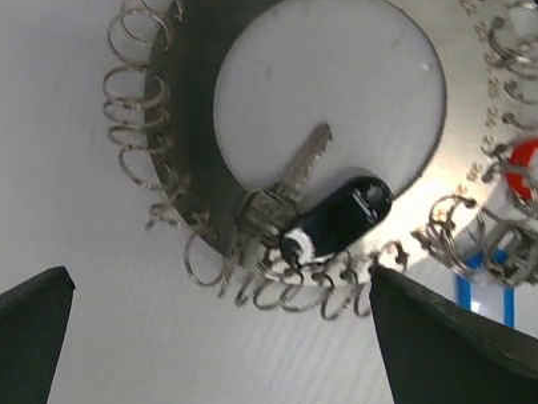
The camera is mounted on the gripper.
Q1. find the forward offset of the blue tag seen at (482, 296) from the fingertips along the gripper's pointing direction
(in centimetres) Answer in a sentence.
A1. Projected onto the approach axis, the distance from the fingertips to the blue tag seen at (482, 296) comes to 2.8 centimetres.

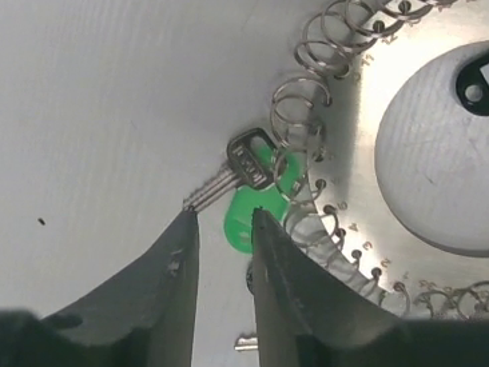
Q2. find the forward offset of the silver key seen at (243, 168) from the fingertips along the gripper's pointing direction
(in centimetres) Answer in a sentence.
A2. Projected onto the approach axis, the distance from the fingertips to the silver key seen at (243, 168) comes to 5.5 centimetres.

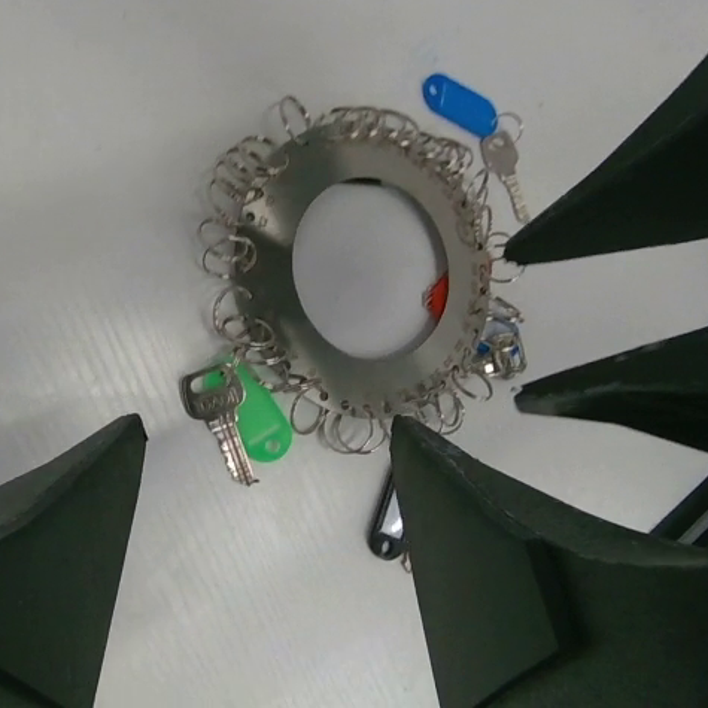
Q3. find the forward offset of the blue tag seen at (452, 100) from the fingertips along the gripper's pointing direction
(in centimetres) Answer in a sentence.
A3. Projected onto the approach axis, the distance from the fingertips to the blue tag seen at (452, 100) comes to 21.2 centimetres.

